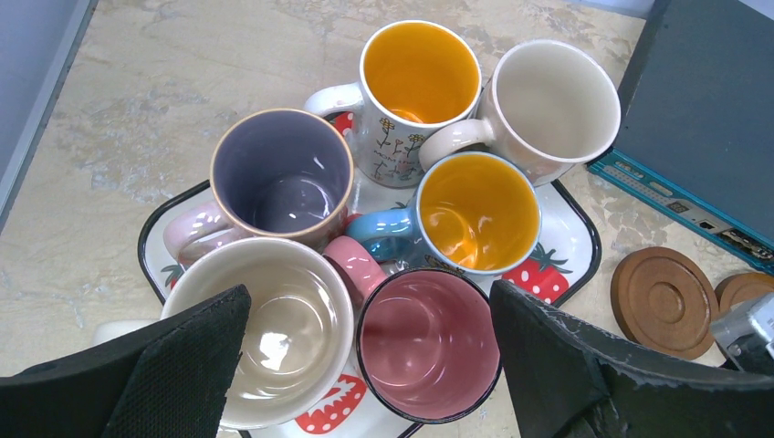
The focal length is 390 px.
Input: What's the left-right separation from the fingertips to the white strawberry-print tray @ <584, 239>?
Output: Right 19.5 cm.
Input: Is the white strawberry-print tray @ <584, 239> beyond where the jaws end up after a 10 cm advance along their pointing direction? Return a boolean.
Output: True
